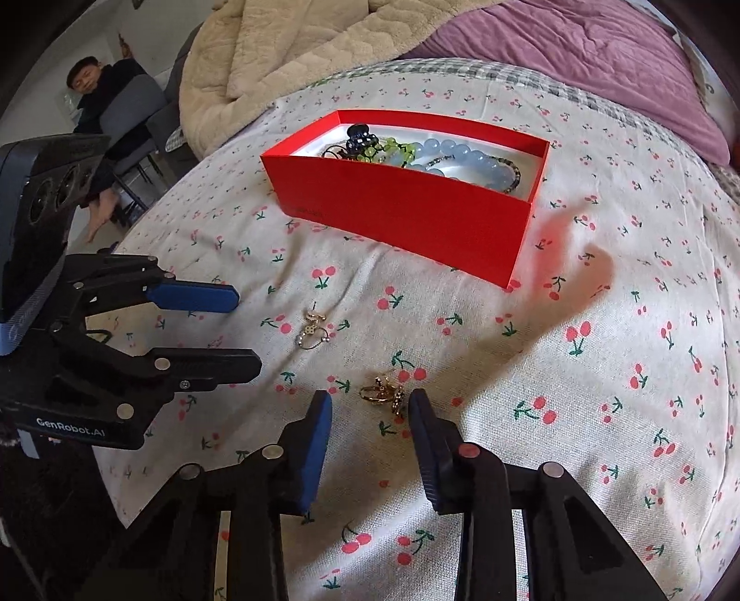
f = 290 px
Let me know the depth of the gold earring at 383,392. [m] 0.129 m.
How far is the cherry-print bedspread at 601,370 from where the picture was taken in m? 0.097 m.
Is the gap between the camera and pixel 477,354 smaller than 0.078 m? No.
